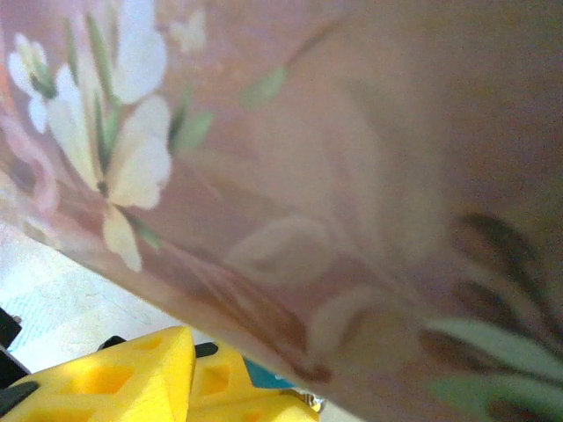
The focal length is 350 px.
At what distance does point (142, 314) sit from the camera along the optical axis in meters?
0.25

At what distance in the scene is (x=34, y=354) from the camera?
18.24 inches

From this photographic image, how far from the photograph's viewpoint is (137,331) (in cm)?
26.1

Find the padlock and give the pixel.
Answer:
[266,375]

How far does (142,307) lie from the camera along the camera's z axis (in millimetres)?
243

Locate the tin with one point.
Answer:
(352, 176)
